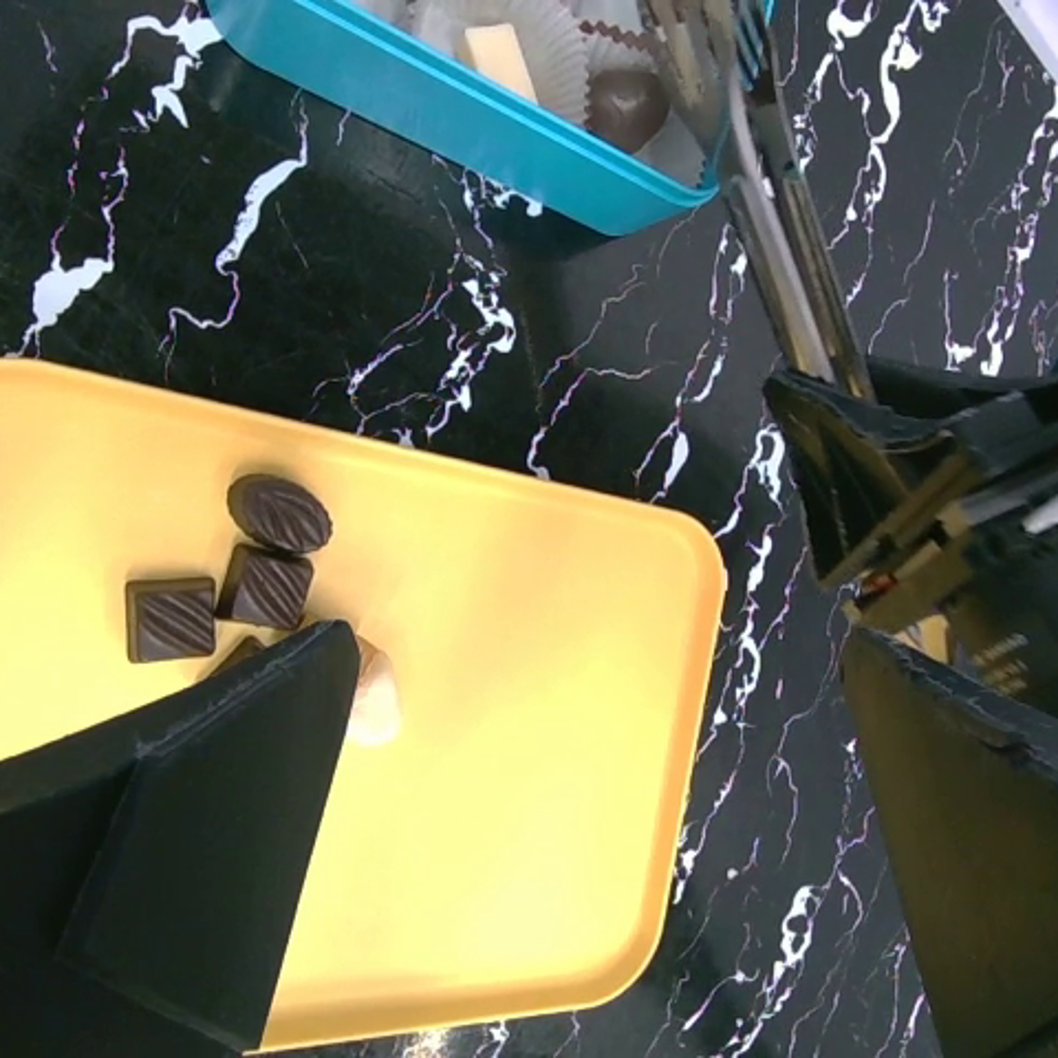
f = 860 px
Q1. How far is it from the orange tray at (497,849) over to the ridged brown chocolate at (281,516) (inches)?
A1. 6.5 inches

Q2. In the real world, how long is the ridged brown chocolate at (281,516) (inches)?
A2. 1.4 inches

Q3. The ridged brown chocolate at (281,516) less wide than 1.4 inches?
A3. yes

Q4. Estimate the distance between the camera and the orange tray. [inches]
A4. 14.1 inches

